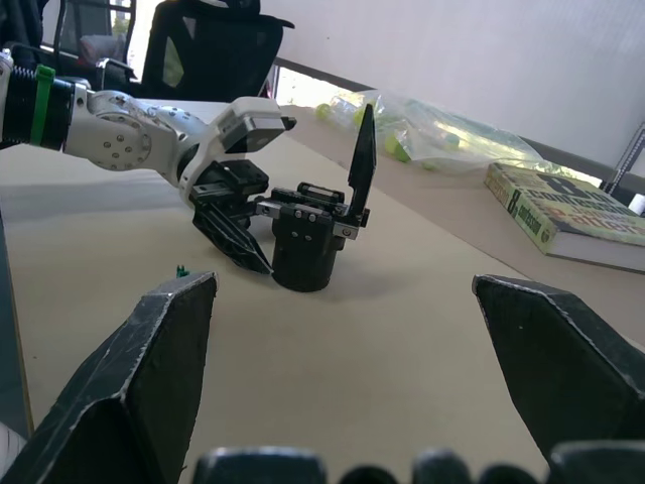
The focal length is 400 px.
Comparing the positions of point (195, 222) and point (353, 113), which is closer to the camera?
point (195, 222)

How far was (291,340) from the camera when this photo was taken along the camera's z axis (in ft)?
0.823

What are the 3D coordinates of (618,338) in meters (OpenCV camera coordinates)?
(0.049, 0.016, 0.065)

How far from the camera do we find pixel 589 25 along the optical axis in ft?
2.415

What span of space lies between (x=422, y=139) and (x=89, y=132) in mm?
502

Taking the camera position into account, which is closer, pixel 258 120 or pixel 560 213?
pixel 258 120

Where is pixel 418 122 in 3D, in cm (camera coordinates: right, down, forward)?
(18.1, -22.4, 73.9)

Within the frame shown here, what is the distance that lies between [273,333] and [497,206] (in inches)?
16.06

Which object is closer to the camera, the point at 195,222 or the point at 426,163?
the point at 195,222

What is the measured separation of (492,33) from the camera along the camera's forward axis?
33.36 inches

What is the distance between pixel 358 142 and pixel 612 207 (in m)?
0.464

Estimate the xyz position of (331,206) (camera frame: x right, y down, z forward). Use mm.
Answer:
(6, -26, 287)

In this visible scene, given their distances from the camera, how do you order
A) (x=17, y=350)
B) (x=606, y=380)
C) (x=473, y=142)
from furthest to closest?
(x=473, y=142)
(x=17, y=350)
(x=606, y=380)

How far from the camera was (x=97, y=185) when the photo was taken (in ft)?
1.253

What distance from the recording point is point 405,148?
0.610 m

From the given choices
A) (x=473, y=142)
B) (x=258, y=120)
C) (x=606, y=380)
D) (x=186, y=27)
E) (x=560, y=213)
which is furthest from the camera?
(x=186, y=27)

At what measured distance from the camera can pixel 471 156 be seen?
64.1cm

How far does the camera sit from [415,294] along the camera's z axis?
1.038ft

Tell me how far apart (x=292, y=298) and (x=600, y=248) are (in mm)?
366

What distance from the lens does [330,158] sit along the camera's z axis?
0.591m

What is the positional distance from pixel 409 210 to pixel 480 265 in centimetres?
11.8

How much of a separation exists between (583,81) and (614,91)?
5.7 cm

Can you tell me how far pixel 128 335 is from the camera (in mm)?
66
